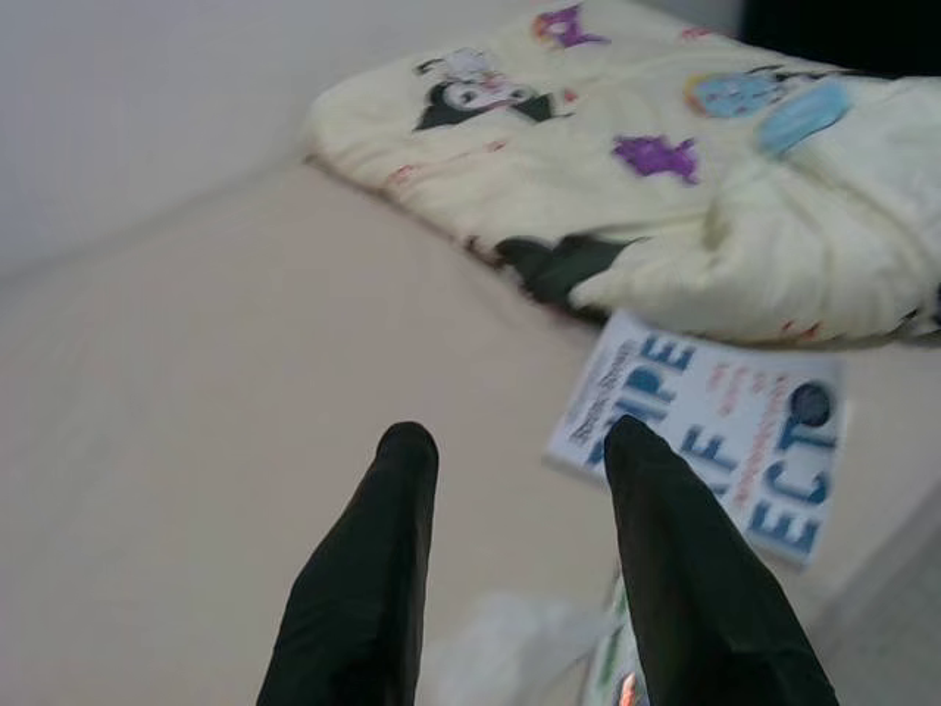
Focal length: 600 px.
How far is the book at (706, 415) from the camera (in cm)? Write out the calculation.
Actual size ~ 18.8 cm
Edge pixels: (586, 364), (832, 469)
Apparent size = sqrt((832 - 586)**2 + (469 - 364)**2) = 267 px
Depth = focal length * actual size / apparent size = 600 * 18.8 / 267 = 42.2 cm
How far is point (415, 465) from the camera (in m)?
0.089
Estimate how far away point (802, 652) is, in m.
0.060
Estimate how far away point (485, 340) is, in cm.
56.1
